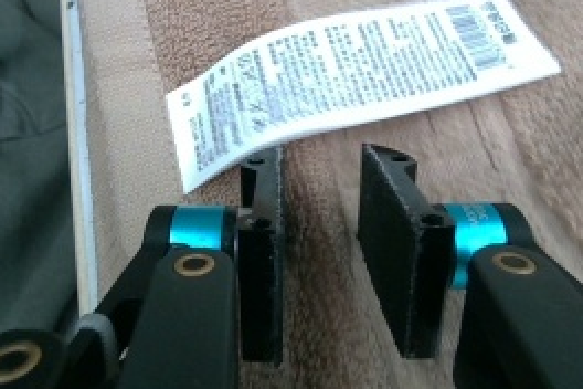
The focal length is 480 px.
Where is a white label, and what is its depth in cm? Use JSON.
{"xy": [341, 71], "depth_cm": 16.5}
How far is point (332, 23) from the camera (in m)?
0.173
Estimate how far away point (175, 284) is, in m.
0.065
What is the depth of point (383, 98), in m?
0.161
